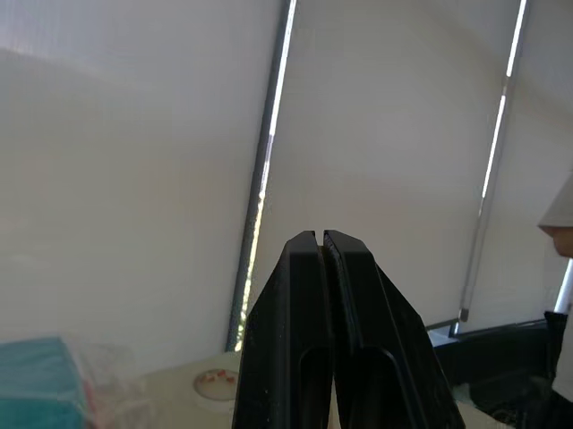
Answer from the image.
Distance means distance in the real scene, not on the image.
Input: Tell me how far it is between the point at (235, 268) and the point at (226, 296). Answer in a sentence.
Output: The actual distance between the point at (235, 268) and the point at (226, 296) is close to 0.071m.
Input: Let me check the distance from the point at (286, 115) to the point at (235, 314). Answer in a sentence.
Output: Measured point to point, the point at (286, 115) and the point at (235, 314) are 0.513m apart.
Input: Tell me the distance from the camera to the point at (286, 115). Answer in a sentence.
Output: From the lens, the point at (286, 115) is about 0.880m away.
Input: The point at (216, 329) to the point at (280, 46), how far? Answer in a sentence.
Output: As the crow flies, the point at (216, 329) to the point at (280, 46) is 0.704m.
Input: Estimate the camera's range to the point at (216, 329). Answer in a sentence.
Output: From the viewpoint of this photo, the point at (216, 329) is 0.862m away.
Input: What distance separates the point at (260, 40) from the camera? Answer in a sentence.
Output: Measured from the camera, the point at (260, 40) is 0.819m away.
Input: What depth does the camera see the point at (235, 314) at? Answer in a sentence.
Output: The point at (235, 314) lies at roughly 0.886m from the camera.
